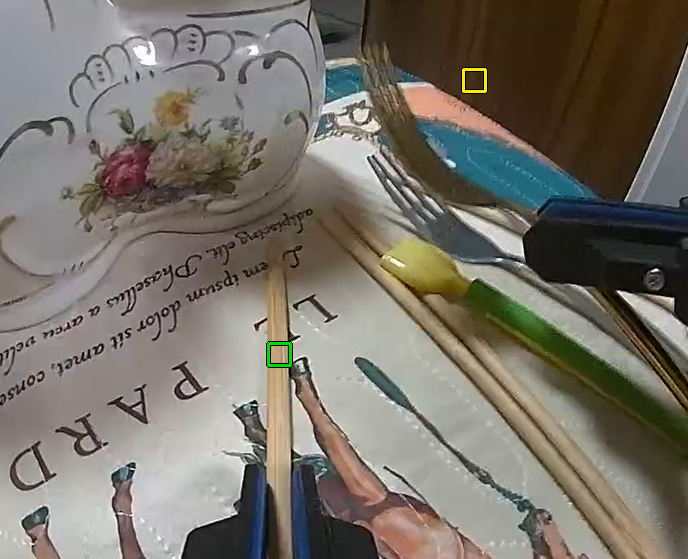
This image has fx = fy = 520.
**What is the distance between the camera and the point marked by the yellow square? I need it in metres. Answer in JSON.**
{"value_m": 0.580}

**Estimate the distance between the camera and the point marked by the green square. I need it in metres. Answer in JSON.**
{"value_m": 0.154}

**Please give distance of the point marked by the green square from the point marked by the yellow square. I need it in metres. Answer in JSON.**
{"value_m": 0.531}

